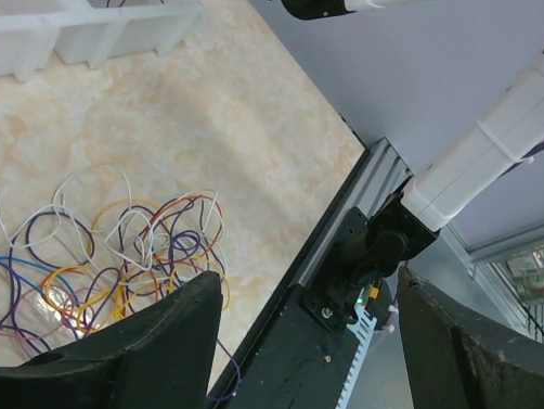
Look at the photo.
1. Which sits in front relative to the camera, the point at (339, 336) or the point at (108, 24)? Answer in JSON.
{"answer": "point at (108, 24)"}
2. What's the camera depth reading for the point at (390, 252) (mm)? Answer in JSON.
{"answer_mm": 451}
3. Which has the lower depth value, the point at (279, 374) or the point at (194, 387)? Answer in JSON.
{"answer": "point at (194, 387)"}
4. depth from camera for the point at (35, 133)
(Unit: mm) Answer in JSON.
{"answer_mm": 377}
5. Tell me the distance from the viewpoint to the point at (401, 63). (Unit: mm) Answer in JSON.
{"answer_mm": 681}
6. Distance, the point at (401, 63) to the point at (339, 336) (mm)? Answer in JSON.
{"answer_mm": 448}
